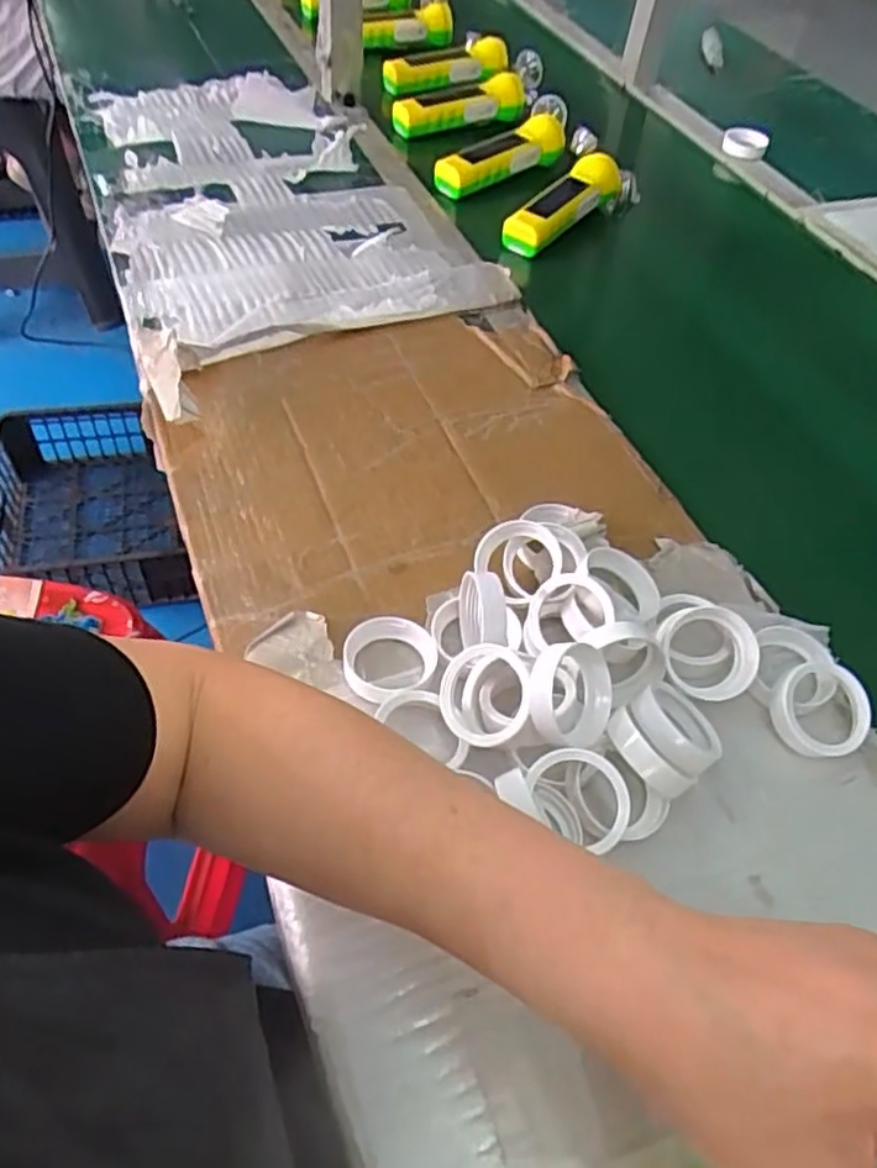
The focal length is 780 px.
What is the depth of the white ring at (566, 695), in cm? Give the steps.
Edge pixels: (571, 643), (571, 747)
Actual size ≈ 5.4 cm
Size in the image = 747 - 643 = 104 px
Distance = focal length × actual size / size in the image = 780 × 5.4 / 104 = 40.5 cm
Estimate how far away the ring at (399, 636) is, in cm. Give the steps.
Edge pixels: (342, 660), (438, 660)
Actual size ≈ 5.6 cm
Size in the image = 438 - 342 = 96 px
Distance = focal length × actual size / size in the image = 780 × 5.6 / 96 = 45.5 cm
